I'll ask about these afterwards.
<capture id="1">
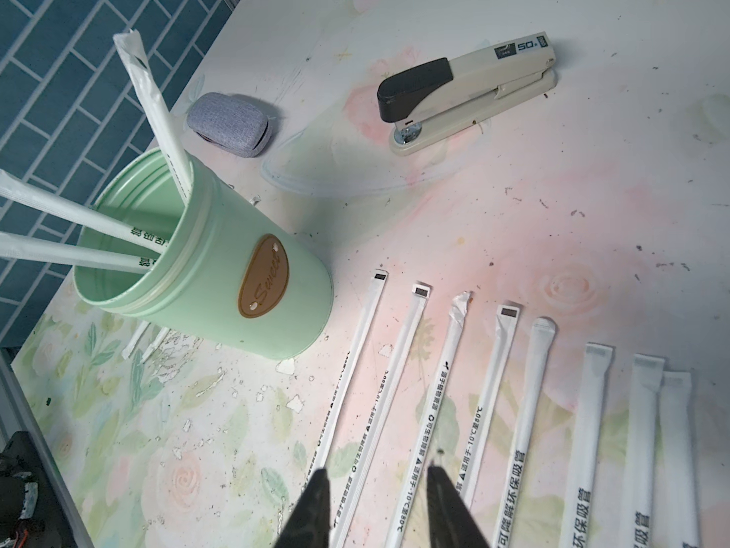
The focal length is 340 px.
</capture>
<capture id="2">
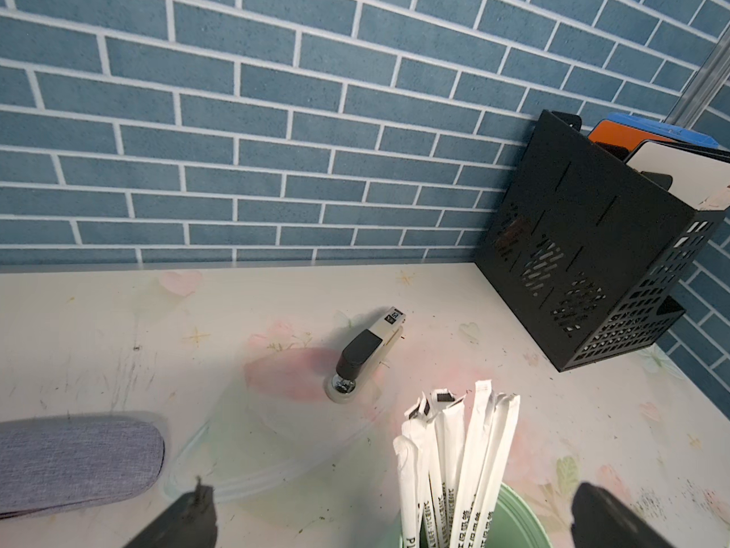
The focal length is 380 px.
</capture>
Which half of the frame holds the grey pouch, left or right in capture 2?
Left.
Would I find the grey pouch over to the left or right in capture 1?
Left.
